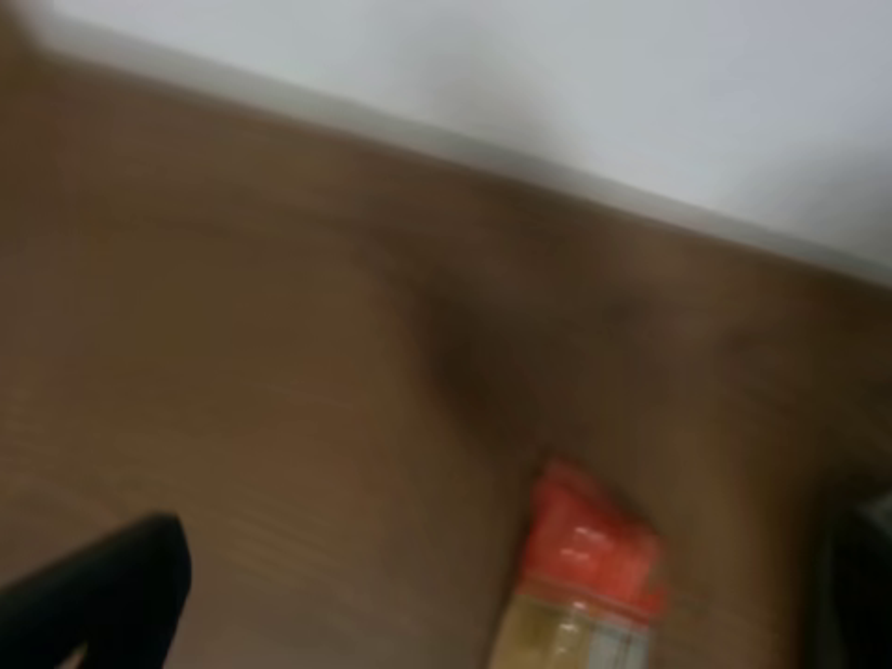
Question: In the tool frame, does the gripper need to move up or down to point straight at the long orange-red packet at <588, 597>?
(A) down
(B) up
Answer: A

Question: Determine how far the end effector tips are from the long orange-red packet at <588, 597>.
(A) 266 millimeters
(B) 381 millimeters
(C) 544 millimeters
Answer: A

